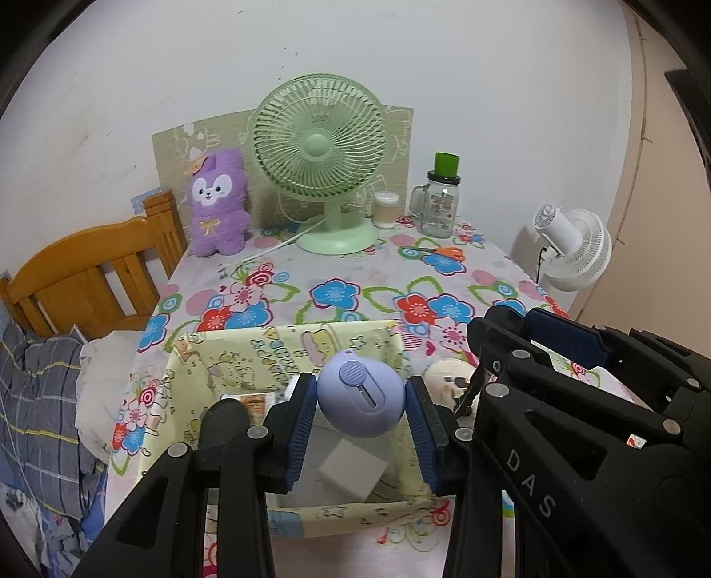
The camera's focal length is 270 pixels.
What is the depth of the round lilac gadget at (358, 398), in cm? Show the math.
Actual span ≈ 3.6 cm
Opposite edges: (345, 434), (374, 359)
Span in pixels = √((374 - 345)² + (434 - 359)²) = 80 px
Distance = focal length · actual span / span in pixels = 270 · 3.6 / 80 = 12.2 cm
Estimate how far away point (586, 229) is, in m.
0.60
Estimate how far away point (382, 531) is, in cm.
17.5
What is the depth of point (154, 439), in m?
0.14
